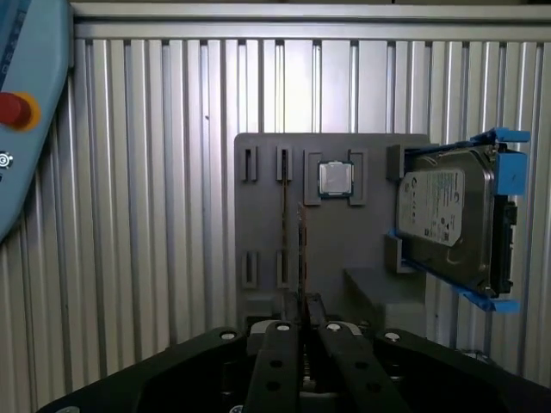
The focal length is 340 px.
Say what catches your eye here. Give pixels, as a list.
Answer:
- ram (302, 246)

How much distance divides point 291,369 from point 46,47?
0.372m

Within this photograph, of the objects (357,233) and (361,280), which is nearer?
(361,280)

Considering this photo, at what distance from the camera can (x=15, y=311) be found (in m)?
0.370

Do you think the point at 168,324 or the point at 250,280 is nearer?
the point at 250,280

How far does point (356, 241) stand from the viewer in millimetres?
360

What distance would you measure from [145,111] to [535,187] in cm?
42.9

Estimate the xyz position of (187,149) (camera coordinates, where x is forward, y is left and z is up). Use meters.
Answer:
(0.358, 0.094, 0.065)

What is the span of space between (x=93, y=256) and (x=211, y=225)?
0.434 feet

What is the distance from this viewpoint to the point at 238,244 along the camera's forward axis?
0.357m

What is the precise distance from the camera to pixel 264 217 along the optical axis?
0.355 metres

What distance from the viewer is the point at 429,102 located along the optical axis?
1.179 ft

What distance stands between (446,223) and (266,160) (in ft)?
0.583

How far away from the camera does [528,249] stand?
375mm

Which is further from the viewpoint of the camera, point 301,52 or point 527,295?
point 527,295

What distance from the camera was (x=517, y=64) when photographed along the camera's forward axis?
35.8 centimetres

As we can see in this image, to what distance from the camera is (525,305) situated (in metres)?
0.381

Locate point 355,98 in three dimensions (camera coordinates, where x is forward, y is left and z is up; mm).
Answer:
(357, -84, 118)
